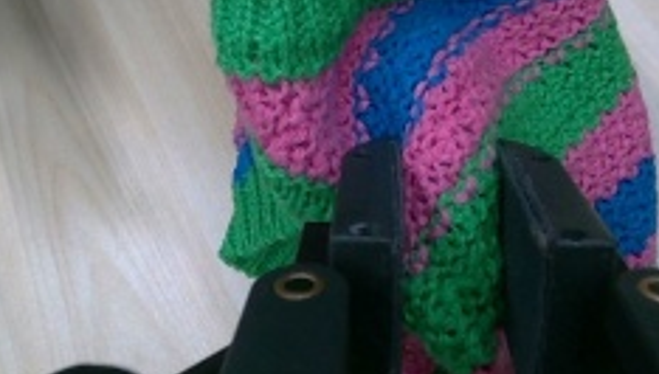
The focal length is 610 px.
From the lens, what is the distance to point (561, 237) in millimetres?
70

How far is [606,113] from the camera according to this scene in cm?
12.3

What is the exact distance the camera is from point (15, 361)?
0.720 feet

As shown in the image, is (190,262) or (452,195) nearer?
(452,195)

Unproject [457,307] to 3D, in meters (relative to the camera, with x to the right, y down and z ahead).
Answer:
(0.018, 0.017, 0.088)

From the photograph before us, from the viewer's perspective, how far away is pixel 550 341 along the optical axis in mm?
72

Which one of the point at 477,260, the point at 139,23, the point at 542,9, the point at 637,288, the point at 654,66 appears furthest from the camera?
the point at 139,23

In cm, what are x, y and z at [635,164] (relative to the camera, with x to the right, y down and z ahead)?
(6.6, -0.5, 12.7)

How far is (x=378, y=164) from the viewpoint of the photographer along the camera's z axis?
0.290 feet

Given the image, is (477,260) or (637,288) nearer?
(637,288)

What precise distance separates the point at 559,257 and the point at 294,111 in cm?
4.6

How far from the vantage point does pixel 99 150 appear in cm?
23.8

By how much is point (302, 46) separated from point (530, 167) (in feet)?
0.125

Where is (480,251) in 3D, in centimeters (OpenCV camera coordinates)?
(2.2, 0.9, 8.8)

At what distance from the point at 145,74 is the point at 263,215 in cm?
14.3

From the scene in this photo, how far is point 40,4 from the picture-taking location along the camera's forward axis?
10.48 inches

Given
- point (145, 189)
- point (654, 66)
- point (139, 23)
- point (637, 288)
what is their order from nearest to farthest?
point (637, 288) → point (654, 66) → point (145, 189) → point (139, 23)

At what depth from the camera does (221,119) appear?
231 millimetres

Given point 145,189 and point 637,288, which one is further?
point 145,189

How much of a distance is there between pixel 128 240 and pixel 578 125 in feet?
0.535

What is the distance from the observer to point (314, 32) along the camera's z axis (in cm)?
9.1

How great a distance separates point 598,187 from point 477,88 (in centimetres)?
4.4
